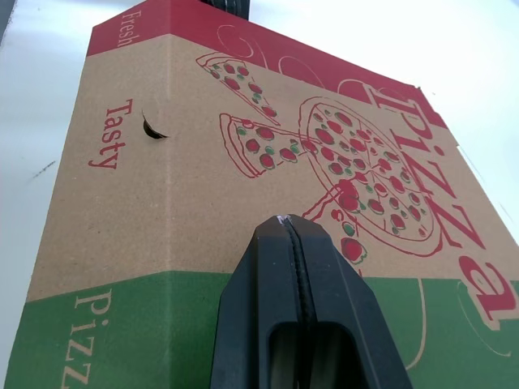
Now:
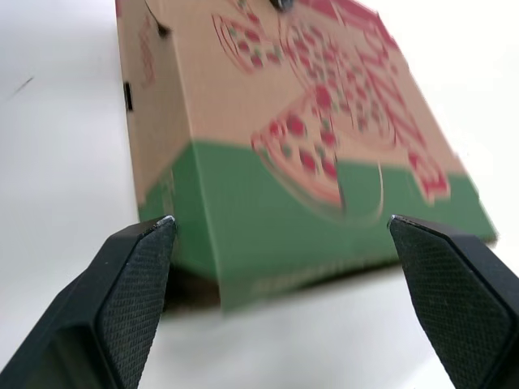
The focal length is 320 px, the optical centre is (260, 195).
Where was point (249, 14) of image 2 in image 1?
[265, 108]
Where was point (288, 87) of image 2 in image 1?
[303, 188]
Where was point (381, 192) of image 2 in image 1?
[422, 320]
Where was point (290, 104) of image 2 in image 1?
[304, 208]
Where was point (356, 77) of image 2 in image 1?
[391, 165]
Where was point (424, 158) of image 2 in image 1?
[481, 264]
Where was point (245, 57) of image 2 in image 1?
[252, 158]
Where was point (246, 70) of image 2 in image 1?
[251, 173]
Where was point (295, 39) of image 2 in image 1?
[318, 129]
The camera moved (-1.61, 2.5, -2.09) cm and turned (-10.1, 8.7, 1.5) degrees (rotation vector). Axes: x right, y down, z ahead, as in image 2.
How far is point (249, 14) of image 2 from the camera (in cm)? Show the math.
In image 1: (265, 108)
Lens distortion: small
With the camera's turn undone = (265, 108) rotated by (10.1, -8.7, -1.5) degrees = (211, 43)
Disparity in x = 211 - 249 = -38 px
Pixels from centre = 211 - 260 = -49 px
Depth = (focal length * move right - pixels from centre * move ahead) / disparity = (320 * (-1.61) - (-49) * (-2.09)) / (-38) = (-515.2 - 102.41) / (-38) = -617.61 / (-38) = 16.3 cm
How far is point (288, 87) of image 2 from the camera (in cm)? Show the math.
In image 1: (303, 188)
Lens distortion: small
With the camera's turn undone = (303, 188) rotated by (10.1, -8.7, -1.5) degrees = (253, 130)
Disparity in y = 130 - 87 = 43 px
Pixels from centre = 130 - 195 = -65 px
Depth = (focal length * move down - pixels from centre * move ahead) / disparity = (320 * 2.5 - (-65) * (-2.09)) / 43 = (800 - 135.85) / 43 = 664.15 / 43 = 15.4 cm
